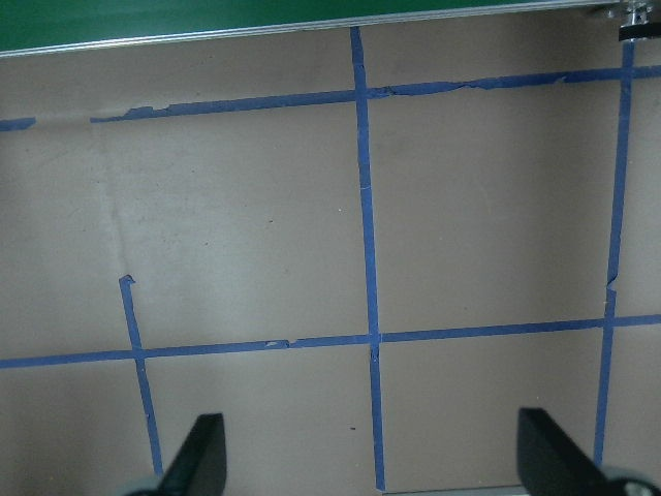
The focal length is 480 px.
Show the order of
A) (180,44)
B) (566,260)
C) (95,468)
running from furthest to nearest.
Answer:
(95,468) → (566,260) → (180,44)

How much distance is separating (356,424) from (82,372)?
0.30 m

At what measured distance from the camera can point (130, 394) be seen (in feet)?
1.69

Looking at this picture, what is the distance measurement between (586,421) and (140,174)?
0.53 m

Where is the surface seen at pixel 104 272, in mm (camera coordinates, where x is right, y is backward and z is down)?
(-231, -479, 25)

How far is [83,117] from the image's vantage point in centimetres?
44.0

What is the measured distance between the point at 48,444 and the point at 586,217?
622 millimetres

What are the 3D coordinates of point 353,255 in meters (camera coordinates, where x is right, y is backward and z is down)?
(0.019, -0.473, 0.008)

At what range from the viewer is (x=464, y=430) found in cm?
52.4

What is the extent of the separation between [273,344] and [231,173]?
181 mm

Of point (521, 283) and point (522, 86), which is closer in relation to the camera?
point (522, 86)

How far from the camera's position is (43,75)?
1.415ft

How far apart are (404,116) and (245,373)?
308 mm

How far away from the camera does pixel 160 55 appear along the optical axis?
42.6 cm

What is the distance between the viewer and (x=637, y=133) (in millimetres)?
441

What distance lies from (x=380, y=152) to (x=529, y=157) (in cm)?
14.0

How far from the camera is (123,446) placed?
53.3 cm

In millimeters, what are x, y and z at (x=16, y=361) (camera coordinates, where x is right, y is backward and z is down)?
(-339, -506, 121)

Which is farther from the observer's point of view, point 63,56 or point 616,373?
point 616,373

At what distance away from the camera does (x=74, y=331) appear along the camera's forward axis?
497 mm

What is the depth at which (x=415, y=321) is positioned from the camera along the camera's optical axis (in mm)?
491

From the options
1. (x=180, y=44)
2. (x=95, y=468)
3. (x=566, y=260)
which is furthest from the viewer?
(x=95, y=468)
